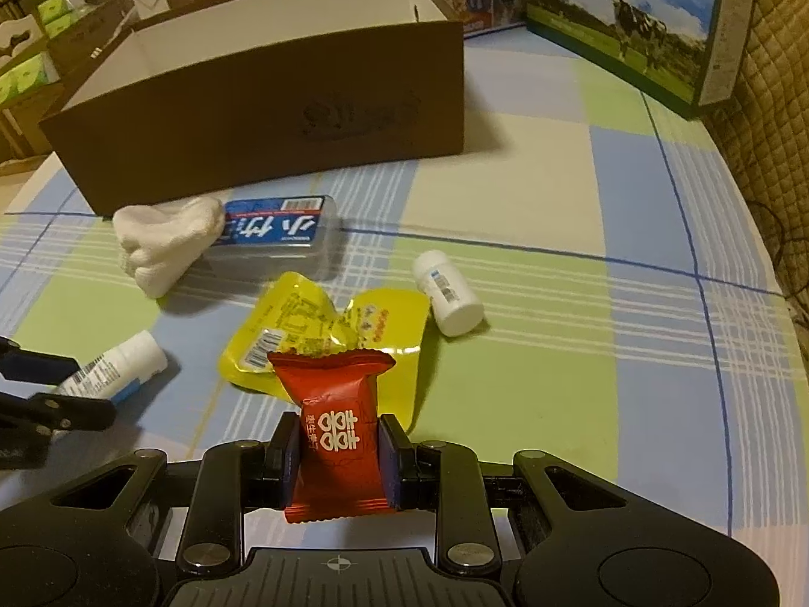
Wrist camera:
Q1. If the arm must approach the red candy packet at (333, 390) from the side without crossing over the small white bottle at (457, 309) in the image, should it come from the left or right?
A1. left

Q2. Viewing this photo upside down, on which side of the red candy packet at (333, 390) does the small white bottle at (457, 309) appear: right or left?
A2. left

